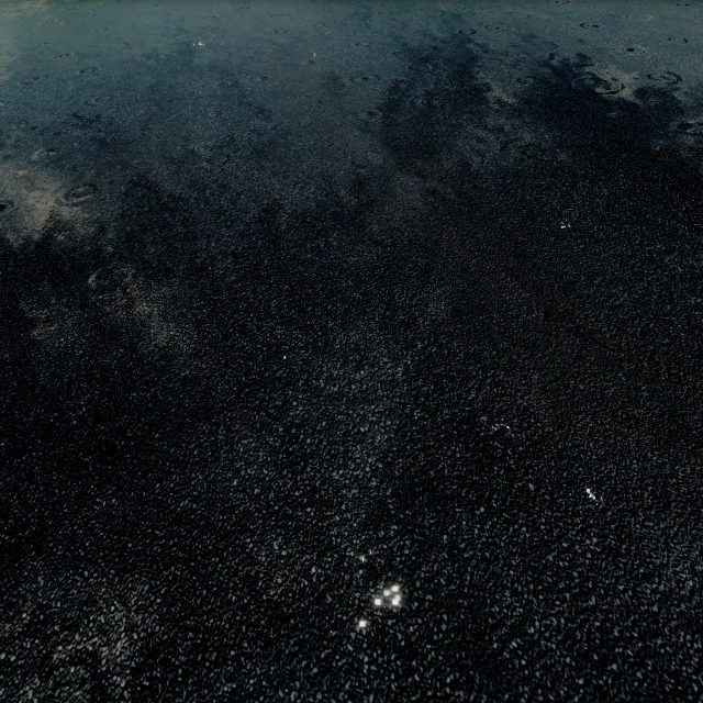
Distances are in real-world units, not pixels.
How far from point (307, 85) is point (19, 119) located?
8.13ft

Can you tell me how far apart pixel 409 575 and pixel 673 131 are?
311cm

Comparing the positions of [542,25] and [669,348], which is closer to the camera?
[669,348]

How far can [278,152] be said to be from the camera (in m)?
2.42

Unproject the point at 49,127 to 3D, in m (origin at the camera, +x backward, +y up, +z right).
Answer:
(-2.87, 1.82, -2.46)

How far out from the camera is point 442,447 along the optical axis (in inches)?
46.4

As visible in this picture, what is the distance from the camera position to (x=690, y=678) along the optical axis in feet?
2.73

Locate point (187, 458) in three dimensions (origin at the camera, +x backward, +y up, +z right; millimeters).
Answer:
(-1207, -368, -564)

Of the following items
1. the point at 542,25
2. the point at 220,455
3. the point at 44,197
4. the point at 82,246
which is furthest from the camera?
the point at 542,25

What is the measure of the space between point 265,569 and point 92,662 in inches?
18.5

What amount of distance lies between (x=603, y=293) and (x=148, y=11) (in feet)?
22.9

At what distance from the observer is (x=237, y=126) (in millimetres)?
2682

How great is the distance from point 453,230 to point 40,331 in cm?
202

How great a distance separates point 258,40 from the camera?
3.93 meters

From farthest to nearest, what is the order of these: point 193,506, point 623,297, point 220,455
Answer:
point 623,297 → point 220,455 → point 193,506

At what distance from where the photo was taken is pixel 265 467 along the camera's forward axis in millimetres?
1174

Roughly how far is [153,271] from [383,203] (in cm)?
128

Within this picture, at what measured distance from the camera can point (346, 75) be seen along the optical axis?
317 cm

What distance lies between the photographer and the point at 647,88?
2668 mm

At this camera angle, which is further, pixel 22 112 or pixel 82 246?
pixel 22 112

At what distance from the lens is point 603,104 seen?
8.38 feet

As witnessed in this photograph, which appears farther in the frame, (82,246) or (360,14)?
(360,14)

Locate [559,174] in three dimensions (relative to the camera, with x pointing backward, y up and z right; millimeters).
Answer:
(-2072, 1046, 1227)
